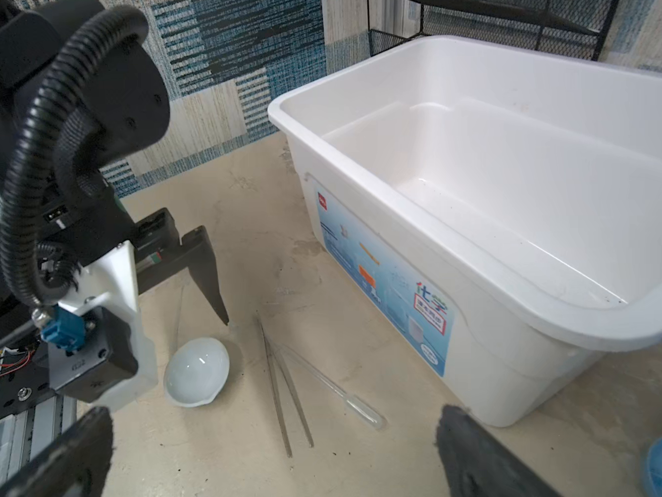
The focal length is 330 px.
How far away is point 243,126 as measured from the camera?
70.4 centimetres

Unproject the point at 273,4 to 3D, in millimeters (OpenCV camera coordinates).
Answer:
(-111, -431, 609)

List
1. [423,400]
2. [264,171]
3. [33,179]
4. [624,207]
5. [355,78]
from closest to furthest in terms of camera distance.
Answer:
[33,179] → [423,400] → [624,207] → [355,78] → [264,171]

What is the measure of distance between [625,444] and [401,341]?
0.160 metres

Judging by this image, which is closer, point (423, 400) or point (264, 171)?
point (423, 400)

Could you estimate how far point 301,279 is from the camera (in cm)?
40.5

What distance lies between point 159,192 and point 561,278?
58.2 centimetres

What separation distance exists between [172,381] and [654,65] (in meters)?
0.650

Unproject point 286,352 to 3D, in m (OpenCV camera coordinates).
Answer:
(-0.048, 0.099, 0.341)

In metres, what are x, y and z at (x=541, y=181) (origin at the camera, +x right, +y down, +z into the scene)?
(0.206, -0.064, 0.375)

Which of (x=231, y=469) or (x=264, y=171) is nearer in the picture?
(x=231, y=469)

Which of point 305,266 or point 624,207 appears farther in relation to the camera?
point 305,266

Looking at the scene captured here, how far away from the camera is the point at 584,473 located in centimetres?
26.9

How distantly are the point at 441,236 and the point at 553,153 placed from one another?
0.236 metres

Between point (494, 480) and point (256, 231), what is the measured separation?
420 mm

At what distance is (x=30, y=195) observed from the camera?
3.71 inches

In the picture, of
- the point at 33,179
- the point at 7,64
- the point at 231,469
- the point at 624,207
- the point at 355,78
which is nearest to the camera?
the point at 33,179

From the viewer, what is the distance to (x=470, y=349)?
0.782 ft

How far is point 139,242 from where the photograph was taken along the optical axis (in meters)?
0.215

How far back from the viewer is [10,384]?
31.7cm

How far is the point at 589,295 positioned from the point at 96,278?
0.424m

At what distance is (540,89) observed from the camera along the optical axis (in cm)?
34.3

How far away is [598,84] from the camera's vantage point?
0.308m
